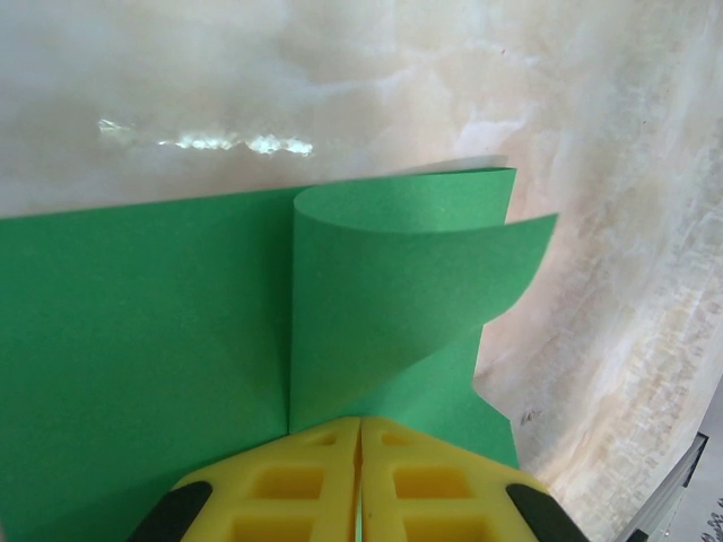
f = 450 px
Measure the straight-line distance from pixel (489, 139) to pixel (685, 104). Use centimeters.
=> That's roughly 11.0 centimeters.
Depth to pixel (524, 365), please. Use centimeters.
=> Maybe 13.7 centimeters.
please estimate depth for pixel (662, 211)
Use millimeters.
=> The depth is 173 millimeters.
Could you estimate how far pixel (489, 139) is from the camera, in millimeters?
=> Looks like 90 millimeters.
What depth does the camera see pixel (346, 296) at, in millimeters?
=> I'd say 76 millimeters.
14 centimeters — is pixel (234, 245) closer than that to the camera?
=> Yes.
